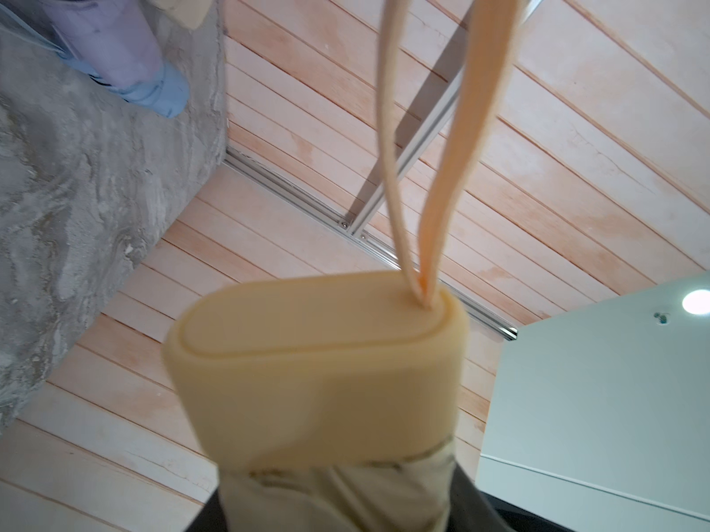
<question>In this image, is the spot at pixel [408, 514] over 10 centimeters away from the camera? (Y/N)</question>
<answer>N.</answer>
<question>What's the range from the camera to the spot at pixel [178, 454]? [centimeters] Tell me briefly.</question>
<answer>Approximately 55.1 centimeters.</answer>
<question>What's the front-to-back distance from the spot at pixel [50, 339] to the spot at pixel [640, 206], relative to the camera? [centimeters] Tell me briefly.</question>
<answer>6.6 centimeters behind.</answer>
